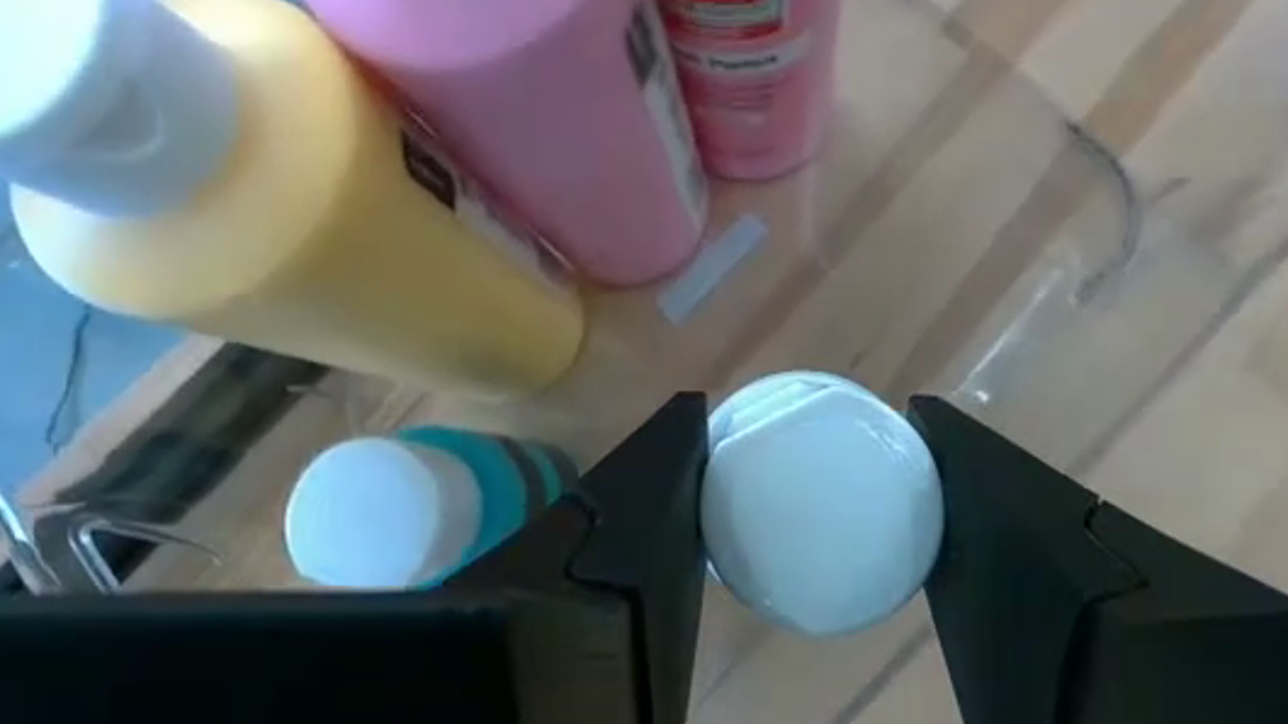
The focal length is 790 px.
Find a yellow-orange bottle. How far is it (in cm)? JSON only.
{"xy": [239, 207], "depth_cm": 10.1}
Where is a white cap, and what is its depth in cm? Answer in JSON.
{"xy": [93, 83], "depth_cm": 8.1}
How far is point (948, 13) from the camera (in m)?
0.256
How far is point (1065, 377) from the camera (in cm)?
22.9
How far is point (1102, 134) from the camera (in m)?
0.244
